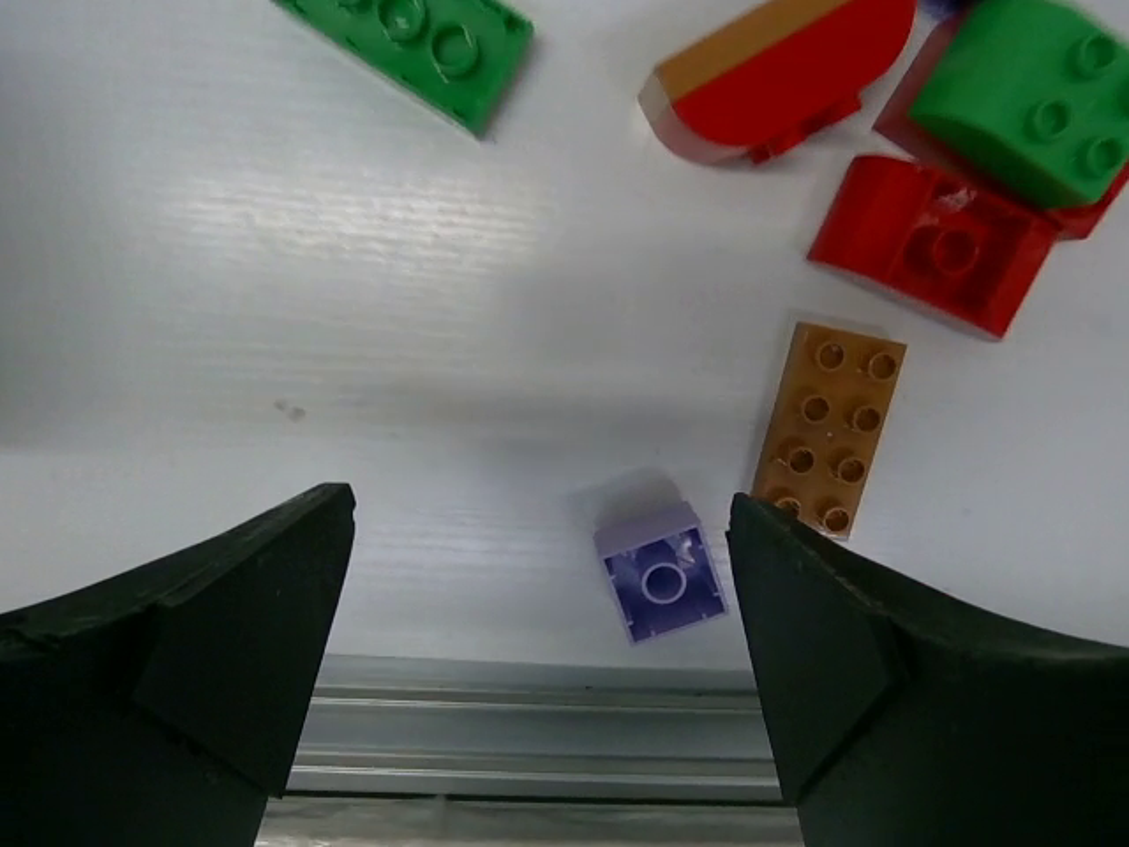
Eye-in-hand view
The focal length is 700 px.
Operator: Which object lies further away from the lens, the orange-brown brick at (840, 374) or the green lego at (1025, 96)?
Robot: Farther: the orange-brown brick
Operator: Measure the width of the lavender brick at (657, 556) from the image. Measure in centimeters.
Robot: Somewhere near 3.0 centimetres.
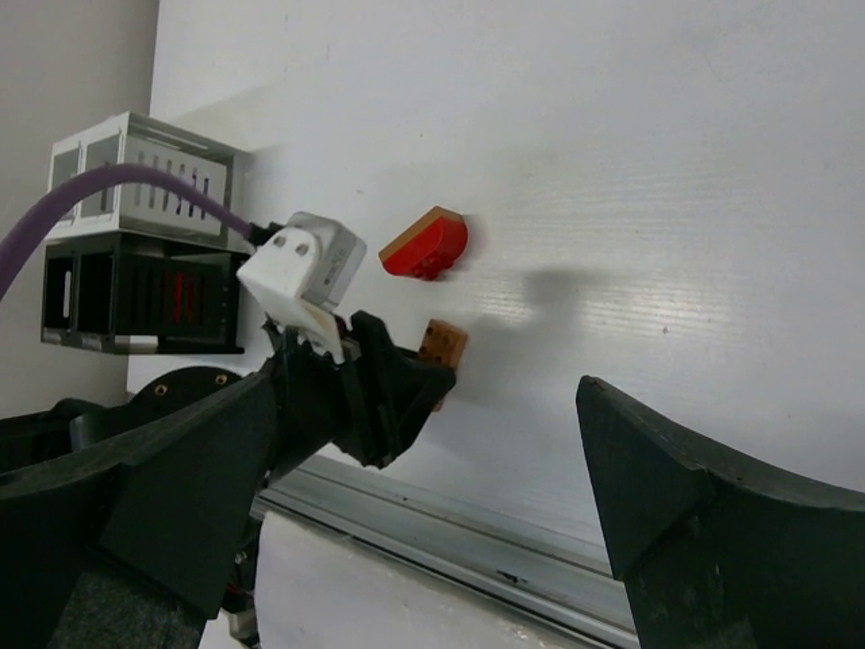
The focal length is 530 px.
Operator: Measure the width of the red lego at (427, 249) from the image. Measure in centimeters.
Robot: Somewhere near 4.0 centimetres.
